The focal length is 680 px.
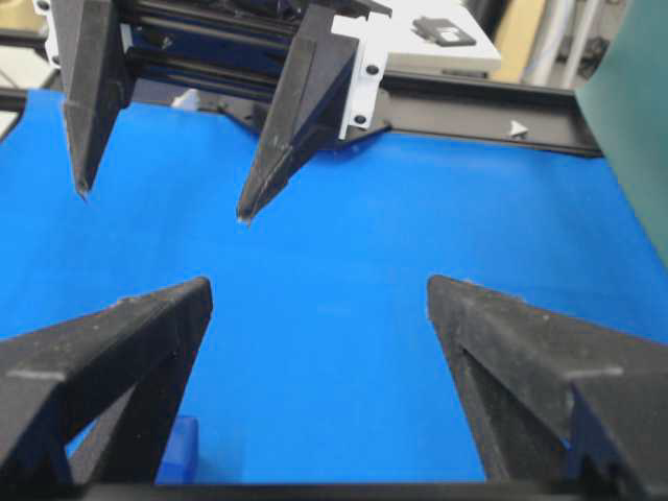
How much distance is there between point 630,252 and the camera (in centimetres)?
65.7

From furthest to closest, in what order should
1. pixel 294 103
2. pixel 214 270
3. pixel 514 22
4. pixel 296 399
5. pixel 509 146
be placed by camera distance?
pixel 514 22 > pixel 509 146 > pixel 214 270 > pixel 296 399 > pixel 294 103

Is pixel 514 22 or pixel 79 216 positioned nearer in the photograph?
pixel 79 216

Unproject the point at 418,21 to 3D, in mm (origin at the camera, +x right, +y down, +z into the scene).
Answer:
(152, -409, 1165)

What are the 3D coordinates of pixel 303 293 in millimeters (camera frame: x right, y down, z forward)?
(-22, 28, 562)

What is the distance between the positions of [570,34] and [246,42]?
242.5 centimetres

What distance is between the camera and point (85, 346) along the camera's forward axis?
101 mm

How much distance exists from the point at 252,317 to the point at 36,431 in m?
0.455

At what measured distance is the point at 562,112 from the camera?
0.874m

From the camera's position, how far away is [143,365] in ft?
0.375

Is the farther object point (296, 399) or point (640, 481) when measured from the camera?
point (296, 399)

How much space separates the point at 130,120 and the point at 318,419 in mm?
418

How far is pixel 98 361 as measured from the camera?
0.096m

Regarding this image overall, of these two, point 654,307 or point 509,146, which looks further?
point 509,146

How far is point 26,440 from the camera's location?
7.8 centimetres

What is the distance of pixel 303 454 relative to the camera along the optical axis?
444 millimetres

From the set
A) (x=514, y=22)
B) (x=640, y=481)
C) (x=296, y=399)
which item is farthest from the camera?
(x=514, y=22)

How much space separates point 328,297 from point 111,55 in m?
0.362

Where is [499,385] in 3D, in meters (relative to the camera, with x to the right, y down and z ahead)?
(0.032, 0.024, 0.127)

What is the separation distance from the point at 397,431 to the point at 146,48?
0.317m

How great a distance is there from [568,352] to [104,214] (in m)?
0.559

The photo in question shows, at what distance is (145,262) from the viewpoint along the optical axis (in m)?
0.563

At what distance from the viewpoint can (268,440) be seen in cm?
44.8
